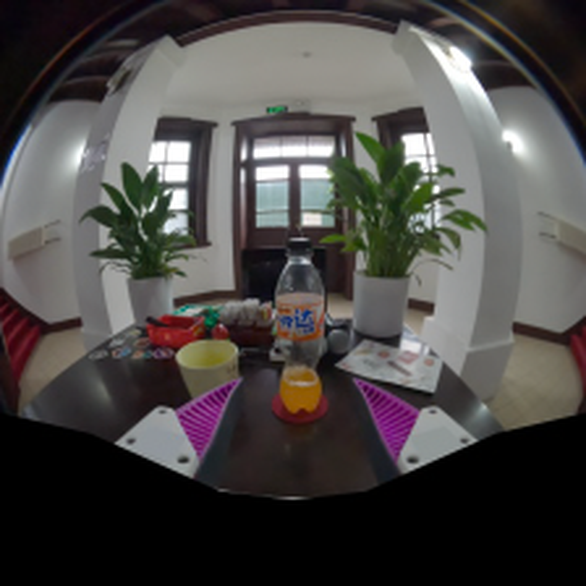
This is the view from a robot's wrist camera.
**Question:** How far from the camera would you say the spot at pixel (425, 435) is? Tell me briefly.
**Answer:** 0.068 m from the camera.

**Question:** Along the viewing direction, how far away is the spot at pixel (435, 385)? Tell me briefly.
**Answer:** 0.334 m from the camera.

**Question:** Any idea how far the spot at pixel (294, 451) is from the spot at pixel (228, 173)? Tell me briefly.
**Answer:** I get 3.498 m.

